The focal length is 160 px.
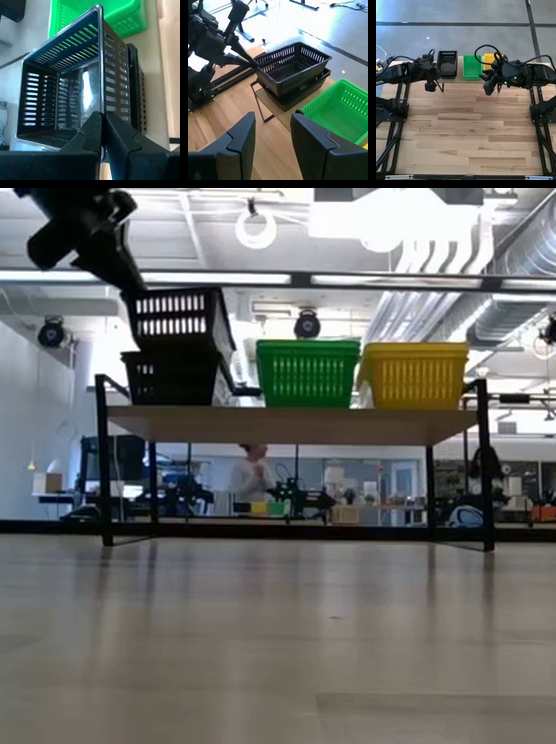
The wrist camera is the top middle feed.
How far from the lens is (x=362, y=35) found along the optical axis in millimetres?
2531

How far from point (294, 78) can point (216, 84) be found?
0.448m

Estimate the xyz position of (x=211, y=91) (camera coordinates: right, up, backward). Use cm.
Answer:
(-28.0, -0.7, -65.0)

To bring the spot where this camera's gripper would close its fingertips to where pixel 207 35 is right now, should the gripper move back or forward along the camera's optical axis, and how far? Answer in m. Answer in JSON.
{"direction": "forward", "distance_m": 0.188}

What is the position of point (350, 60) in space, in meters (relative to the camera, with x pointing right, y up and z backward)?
(0.910, 0.380, -2.191)

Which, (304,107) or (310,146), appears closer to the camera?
(310,146)

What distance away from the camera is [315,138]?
7.2 centimetres

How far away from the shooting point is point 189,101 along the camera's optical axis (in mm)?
614

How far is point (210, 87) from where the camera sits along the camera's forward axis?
669mm

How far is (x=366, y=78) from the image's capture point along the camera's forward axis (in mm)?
1951

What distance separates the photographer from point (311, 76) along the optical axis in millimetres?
421

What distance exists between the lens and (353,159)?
0.165ft

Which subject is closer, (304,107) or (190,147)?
(304,107)

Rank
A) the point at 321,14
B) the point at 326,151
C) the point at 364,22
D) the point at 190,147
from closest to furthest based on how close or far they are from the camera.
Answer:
1. the point at 326,151
2. the point at 190,147
3. the point at 364,22
4. the point at 321,14

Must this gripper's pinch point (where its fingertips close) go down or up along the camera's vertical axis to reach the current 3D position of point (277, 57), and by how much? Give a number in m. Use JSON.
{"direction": "up", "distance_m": 0.111}

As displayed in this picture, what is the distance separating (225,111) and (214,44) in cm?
36.1

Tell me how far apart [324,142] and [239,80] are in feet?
2.235

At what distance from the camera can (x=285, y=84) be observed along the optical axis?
37.8 cm

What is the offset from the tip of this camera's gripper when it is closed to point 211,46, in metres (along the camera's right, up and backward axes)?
(-0.129, 0.106, -0.200)

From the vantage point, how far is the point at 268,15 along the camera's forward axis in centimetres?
332.9

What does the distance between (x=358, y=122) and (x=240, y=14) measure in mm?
338

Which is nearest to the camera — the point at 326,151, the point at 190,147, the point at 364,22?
the point at 326,151

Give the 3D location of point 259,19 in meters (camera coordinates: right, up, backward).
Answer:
(-0.374, 1.409, -3.227)

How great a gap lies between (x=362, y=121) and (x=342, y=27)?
2.736m

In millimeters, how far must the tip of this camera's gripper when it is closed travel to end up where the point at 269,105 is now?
332

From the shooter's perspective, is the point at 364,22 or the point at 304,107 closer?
the point at 304,107

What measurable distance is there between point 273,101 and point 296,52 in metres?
0.164
